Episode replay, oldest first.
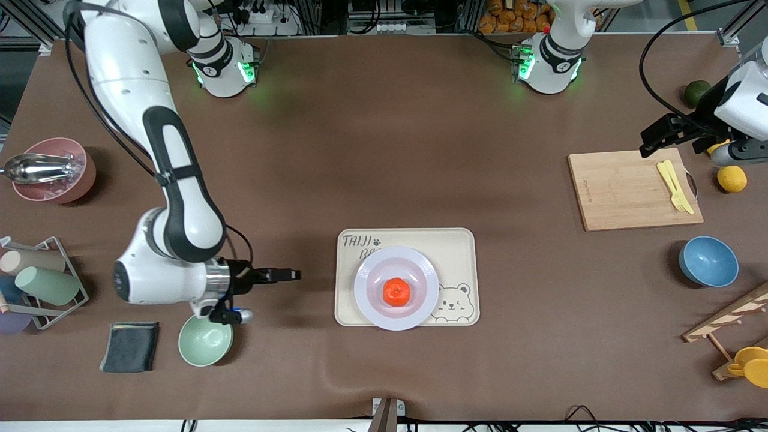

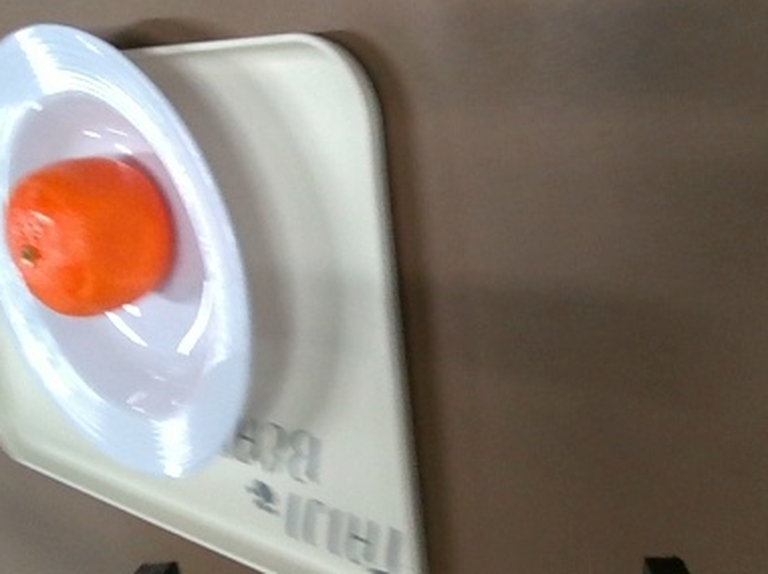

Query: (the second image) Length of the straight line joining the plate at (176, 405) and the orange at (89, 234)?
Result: roughly 0.101 m
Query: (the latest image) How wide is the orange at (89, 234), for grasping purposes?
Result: roughly 0.073 m
